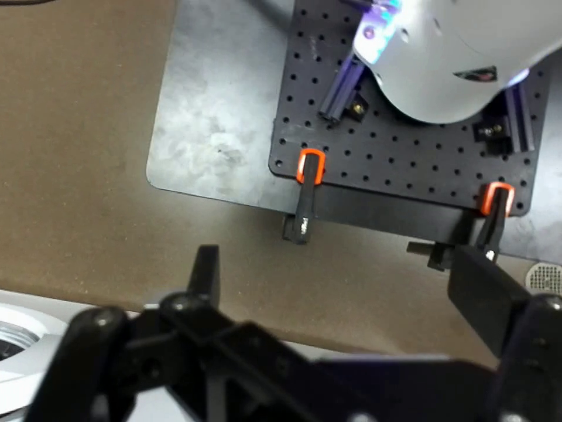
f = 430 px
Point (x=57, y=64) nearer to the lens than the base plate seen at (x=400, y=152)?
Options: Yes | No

No

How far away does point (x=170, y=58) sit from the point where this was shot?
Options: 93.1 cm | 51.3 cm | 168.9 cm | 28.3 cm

51.3 cm

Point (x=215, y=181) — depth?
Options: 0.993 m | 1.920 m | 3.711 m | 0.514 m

0.514 m

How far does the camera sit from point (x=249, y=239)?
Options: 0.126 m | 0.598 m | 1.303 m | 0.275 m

1.303 m

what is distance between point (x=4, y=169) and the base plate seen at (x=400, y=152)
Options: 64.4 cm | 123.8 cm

123.8 cm

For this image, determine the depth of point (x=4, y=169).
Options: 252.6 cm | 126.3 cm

126.3 cm

